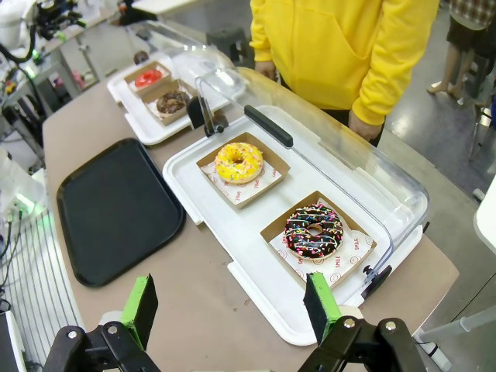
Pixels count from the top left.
Where the black tray located at (119, 211) is the reference, is the white tray located at (276, 291) right or left of it in the photo?
right
Would you say the donut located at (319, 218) is narrower than 8.2 in? Answer yes or no.
Yes
Could you check if the black tray located at (119, 211) is to the left or right of the donut in this image?
left
To get the white tray located at (276, 291) onto the donut, is the required image direction down or up?
up
Hey, in this wrist-cam shot, is the black tray located at (119, 211) down or up from the white tray located at (276, 291)?
up
